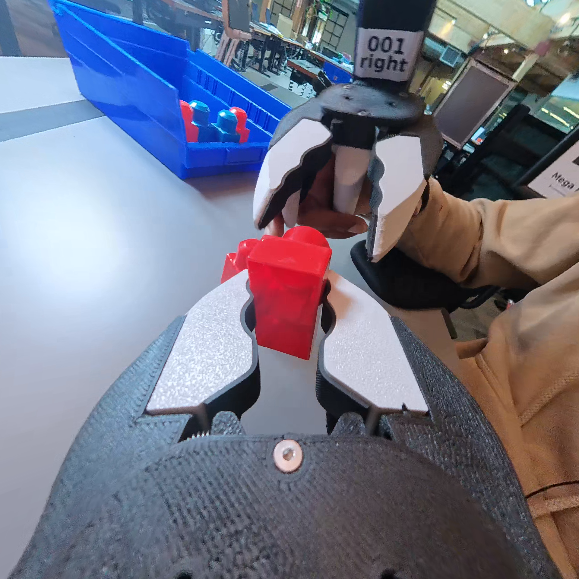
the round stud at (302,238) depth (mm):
113
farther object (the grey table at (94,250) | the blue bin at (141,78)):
blue bin
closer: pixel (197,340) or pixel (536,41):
pixel (197,340)
